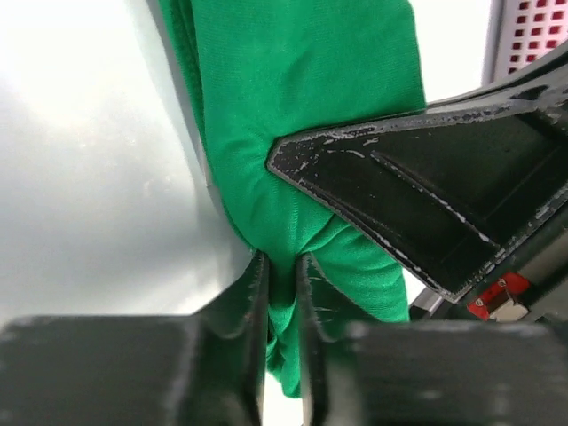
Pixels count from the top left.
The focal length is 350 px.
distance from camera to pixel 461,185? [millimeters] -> 113 mm.
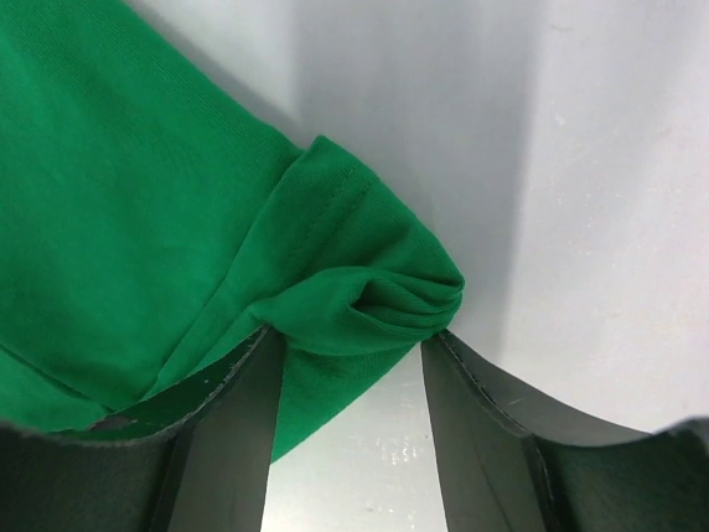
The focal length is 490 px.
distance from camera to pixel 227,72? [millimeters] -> 135 mm.
